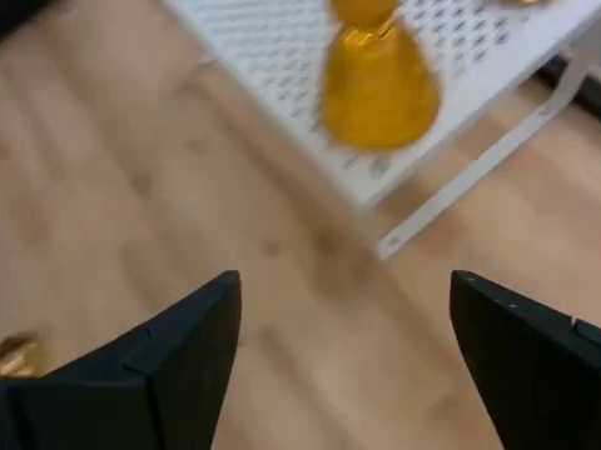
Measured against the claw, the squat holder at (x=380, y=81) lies right.
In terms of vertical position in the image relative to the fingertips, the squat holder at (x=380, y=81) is further up.
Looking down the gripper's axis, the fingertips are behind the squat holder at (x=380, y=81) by 0.107 m.
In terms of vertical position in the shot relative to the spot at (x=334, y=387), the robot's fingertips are further up.
